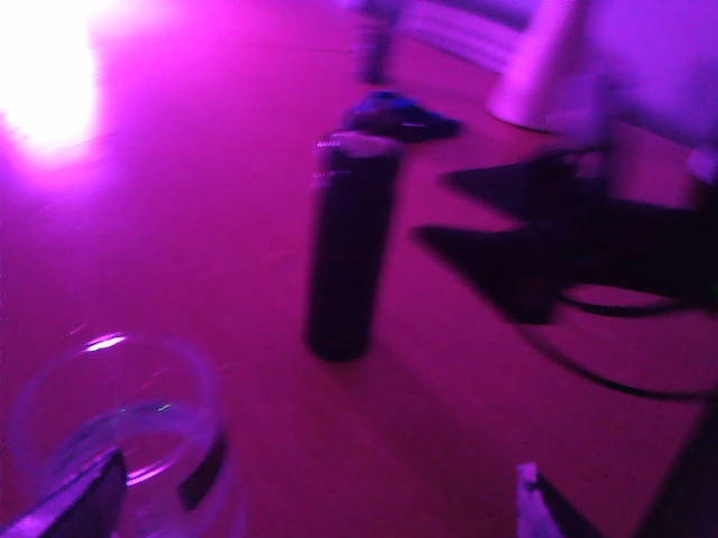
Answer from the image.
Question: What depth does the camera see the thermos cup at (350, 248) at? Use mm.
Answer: Around 398 mm.

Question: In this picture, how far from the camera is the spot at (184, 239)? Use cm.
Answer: Close to 59.8 cm.

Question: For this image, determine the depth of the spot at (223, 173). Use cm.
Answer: 72.9 cm, roughly.

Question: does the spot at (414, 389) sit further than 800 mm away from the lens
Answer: Nope

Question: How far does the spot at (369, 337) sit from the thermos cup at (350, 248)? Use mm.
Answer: About 118 mm.

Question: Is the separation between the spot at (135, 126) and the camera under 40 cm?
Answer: Nope

